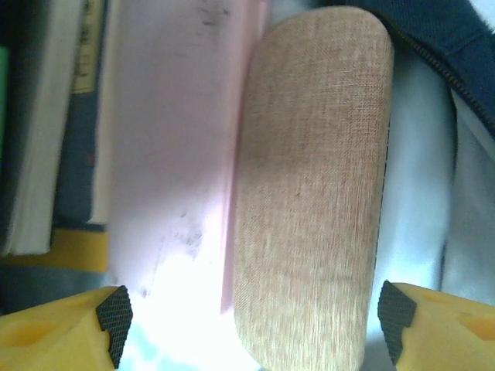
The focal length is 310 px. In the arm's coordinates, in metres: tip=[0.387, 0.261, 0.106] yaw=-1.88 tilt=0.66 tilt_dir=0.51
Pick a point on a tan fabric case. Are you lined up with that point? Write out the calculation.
Tan fabric case: at (309, 185)
Going straight down, the gripper lands at: (293, 273)
Gap right in the image: about 0.007 m
Gap up in the image: about 0.035 m
Image right, in the arm's axes = (cos(yaw), sin(yaw)) = (cos(-1.88), sin(-1.88)) = (-0.304, -0.953)
Image up, in the arm's axes = (-sin(yaw), cos(yaw)) = (0.953, -0.304)
Move = gap right * image right + gap up * image up = 0.007 * (-0.304, -0.953) + 0.035 * (0.953, -0.304) = (0.031, -0.017) m
Goal = tip + move = (0.387, 0.261) + (0.031, -0.017) = (0.418, 0.244) m
Length of the move = sqrt(0.031^2 + (-0.017)^2) = 0.035 m
Lined up (within 0.02 m)? 0.035 >= 0.02, so no
